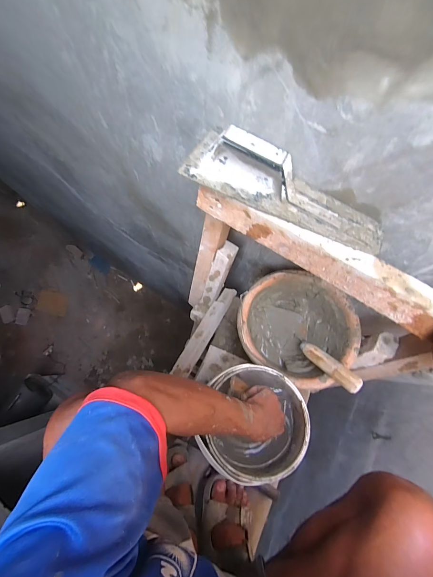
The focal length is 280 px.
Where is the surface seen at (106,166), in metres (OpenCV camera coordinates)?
(-0.331, -0.366, 0.824)

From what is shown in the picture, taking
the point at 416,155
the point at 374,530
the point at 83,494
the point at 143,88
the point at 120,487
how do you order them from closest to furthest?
1. the point at 83,494
2. the point at 120,487
3. the point at 416,155
4. the point at 374,530
5. the point at 143,88

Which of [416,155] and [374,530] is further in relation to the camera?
[374,530]

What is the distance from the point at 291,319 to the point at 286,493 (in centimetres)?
109.7

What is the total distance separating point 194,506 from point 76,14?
904mm

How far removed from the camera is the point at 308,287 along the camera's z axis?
680 mm

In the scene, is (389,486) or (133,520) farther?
(389,486)

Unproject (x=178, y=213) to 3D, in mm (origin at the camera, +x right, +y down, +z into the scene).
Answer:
(-118, -227, 844)

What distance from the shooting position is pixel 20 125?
915 mm

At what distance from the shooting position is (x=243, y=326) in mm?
616

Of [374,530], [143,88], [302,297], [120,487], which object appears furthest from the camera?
[302,297]

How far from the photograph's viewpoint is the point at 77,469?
0.22m

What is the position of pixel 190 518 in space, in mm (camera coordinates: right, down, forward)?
(-55, 466, 579)

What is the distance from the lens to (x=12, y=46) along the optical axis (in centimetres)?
57.0

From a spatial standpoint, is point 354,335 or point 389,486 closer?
point 389,486

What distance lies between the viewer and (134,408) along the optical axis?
28.2 cm

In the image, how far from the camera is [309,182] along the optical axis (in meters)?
0.43

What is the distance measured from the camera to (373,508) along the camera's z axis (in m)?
0.36

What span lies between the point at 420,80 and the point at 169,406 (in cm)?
39.3

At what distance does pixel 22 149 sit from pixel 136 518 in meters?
1.47

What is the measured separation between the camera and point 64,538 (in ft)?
0.59

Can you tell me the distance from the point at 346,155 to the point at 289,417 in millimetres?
484

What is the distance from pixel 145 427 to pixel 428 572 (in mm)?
338
